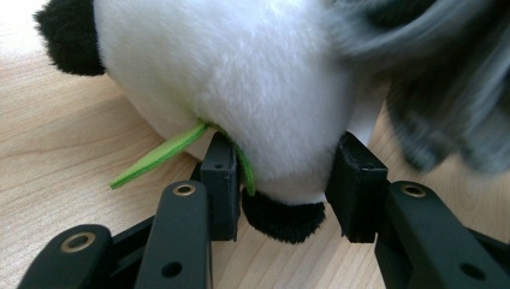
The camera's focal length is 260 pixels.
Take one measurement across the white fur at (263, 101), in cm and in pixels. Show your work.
Physical span: about 9.7 cm
Endpoints: (131, 101), (356, 101)
Apparent span = 356 - 131 = 225 px
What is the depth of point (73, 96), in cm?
13.8
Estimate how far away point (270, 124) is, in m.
0.093
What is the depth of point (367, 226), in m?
0.077
